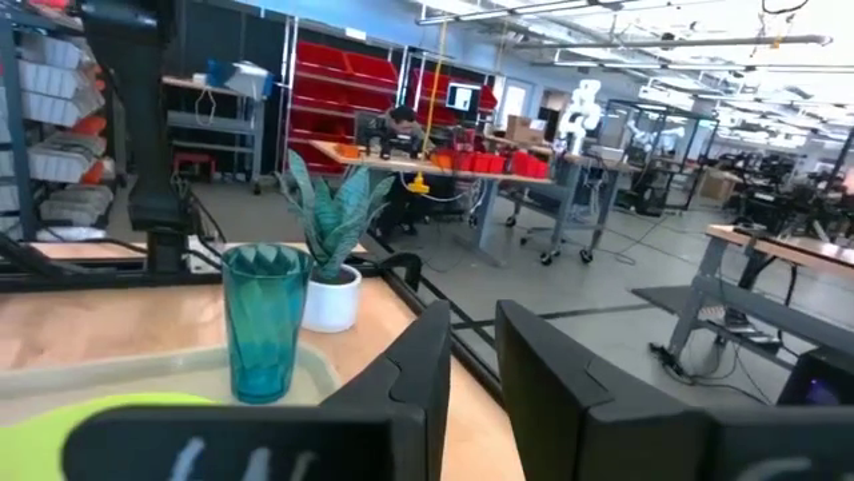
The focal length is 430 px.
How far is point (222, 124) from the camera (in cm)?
388.5
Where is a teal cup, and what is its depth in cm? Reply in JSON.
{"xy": [256, 301], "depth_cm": 40.2}
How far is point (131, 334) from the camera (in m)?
0.512
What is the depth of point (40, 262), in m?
0.554
